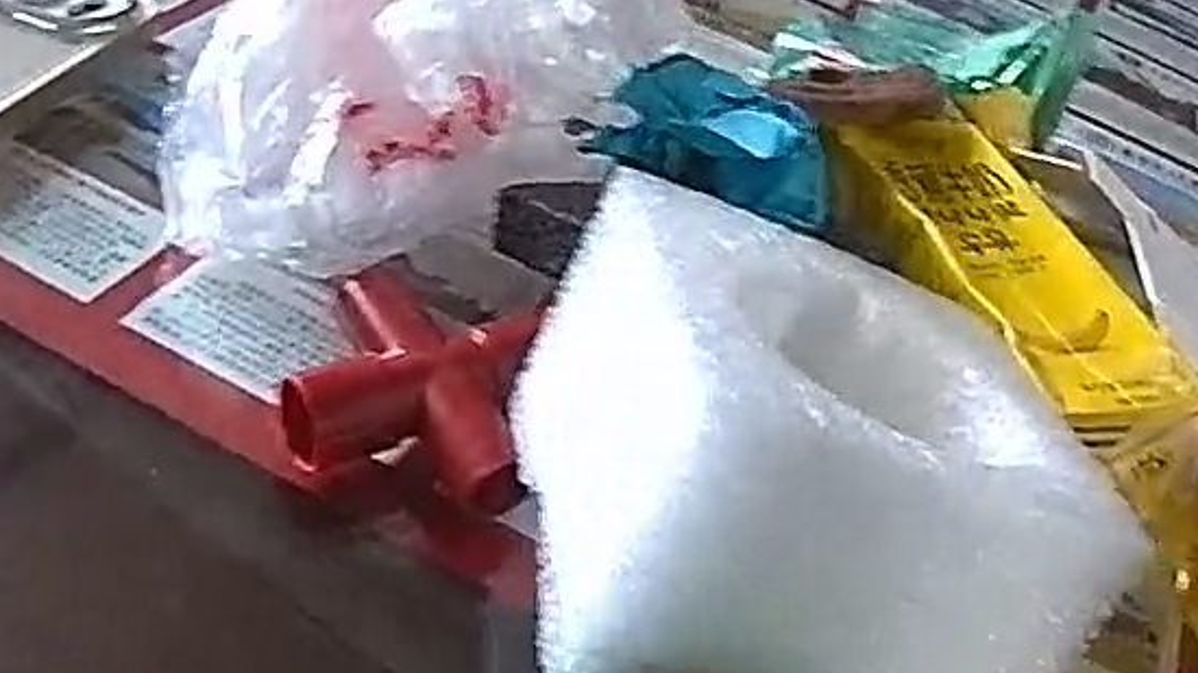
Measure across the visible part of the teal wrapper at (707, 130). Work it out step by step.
True size ≈ 5.0 cm
Opposite edges: (614, 96), (830, 175)
Size in the image = √((830 − 614)² + (175 − 96)²) = 230 px
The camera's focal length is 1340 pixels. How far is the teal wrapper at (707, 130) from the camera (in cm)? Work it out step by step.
Depth = focal length × true size / size in the image = 1340 × 5.0 / 230 = 29.1 cm
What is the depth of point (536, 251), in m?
0.296
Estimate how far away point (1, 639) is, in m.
0.213
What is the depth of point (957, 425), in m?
0.229
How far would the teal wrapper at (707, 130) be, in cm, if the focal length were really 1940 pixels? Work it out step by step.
Depth = focal length × true size / size in the image = 1940 × 5.0 / 230 = 42.2 cm
